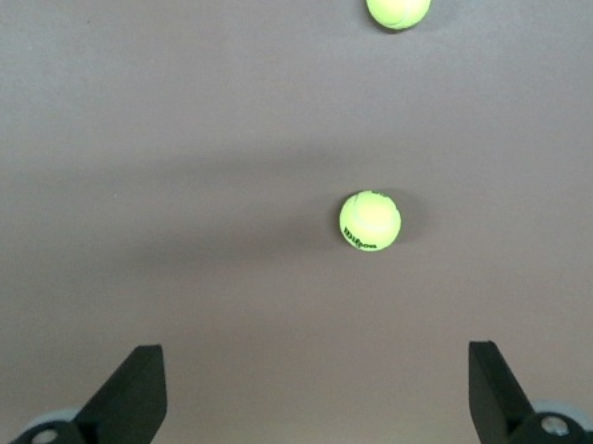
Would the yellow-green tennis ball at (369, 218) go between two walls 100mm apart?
yes
